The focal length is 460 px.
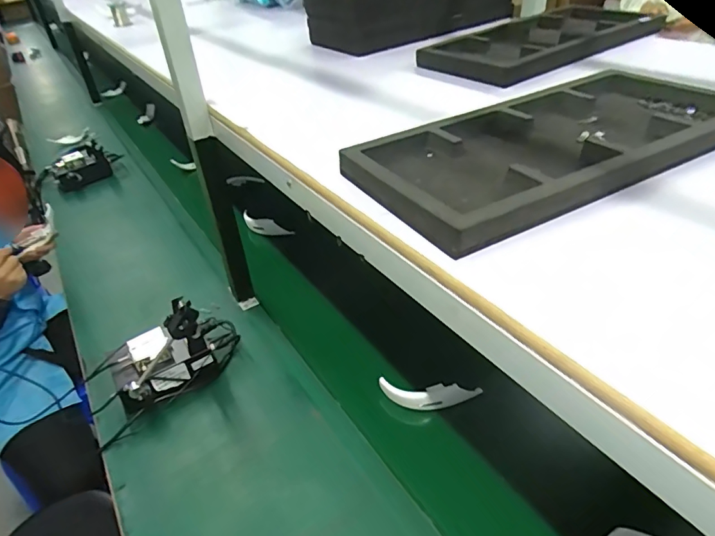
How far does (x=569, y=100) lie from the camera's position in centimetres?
65.7

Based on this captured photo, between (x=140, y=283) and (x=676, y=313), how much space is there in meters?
1.271

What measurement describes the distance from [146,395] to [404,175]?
24.45 inches

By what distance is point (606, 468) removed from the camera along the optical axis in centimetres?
74.4

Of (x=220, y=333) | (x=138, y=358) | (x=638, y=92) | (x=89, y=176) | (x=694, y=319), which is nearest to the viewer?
(x=694, y=319)

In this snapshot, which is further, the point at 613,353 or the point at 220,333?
the point at 220,333

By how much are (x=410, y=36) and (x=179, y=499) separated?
1027 mm

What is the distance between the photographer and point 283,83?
967 millimetres

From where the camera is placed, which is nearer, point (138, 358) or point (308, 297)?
point (138, 358)

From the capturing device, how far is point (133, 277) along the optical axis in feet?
4.372

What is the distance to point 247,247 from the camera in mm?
1347

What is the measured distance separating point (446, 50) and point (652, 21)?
1.341 ft

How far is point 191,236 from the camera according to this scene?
141.6cm

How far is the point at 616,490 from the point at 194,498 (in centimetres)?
65.2

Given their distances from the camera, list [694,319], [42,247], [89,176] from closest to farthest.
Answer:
[694,319], [42,247], [89,176]

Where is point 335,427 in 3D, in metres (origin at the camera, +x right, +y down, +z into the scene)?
(-0.041, 0.279, 0.810)

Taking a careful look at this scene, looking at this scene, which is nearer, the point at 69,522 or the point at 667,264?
the point at 667,264

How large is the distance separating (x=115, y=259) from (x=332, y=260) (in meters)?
0.664

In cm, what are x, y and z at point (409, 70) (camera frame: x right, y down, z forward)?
(10.4, -40.7, 95.9)

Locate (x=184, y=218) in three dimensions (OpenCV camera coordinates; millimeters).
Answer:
(-550, -158, 1434)

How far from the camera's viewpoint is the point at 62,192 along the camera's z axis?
1.642 metres

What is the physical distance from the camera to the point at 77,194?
5.166ft

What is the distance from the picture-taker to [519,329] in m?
0.359
